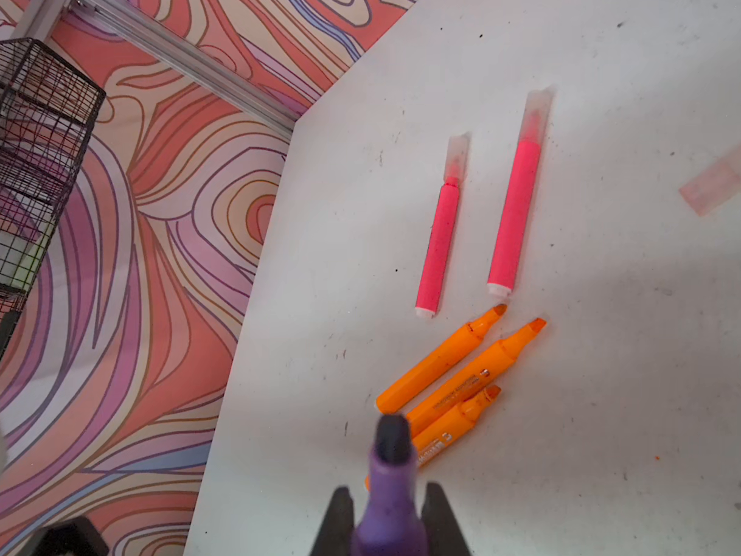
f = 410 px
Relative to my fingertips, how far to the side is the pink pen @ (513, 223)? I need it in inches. right: 3.4
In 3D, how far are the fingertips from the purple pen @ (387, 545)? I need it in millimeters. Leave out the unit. 26
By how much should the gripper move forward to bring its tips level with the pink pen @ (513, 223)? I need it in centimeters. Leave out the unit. 18.1
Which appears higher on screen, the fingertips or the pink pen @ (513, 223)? the pink pen @ (513, 223)
